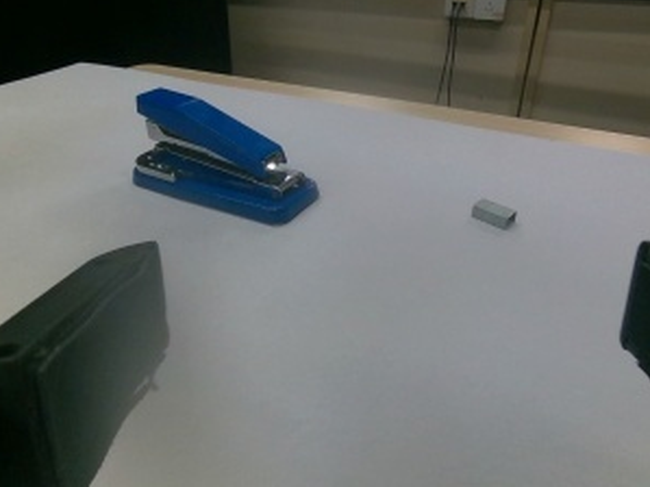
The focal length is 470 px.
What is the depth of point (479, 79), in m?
1.460
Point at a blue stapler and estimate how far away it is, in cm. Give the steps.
Pixel: (214, 164)
Opposite edges: (210, 205), (234, 121)
Apparent size = sqrt((234 - 210)**2 + (205 - 121)**2) = 87 px
Actual size ~ 5.6 cm
Depth = focal length * actual size / apparent size = 470 * 5.6 / 87 = 30.3 cm
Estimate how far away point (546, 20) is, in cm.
131.9
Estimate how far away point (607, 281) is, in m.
0.241
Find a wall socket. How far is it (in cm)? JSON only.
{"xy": [483, 3], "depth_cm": 134.4}
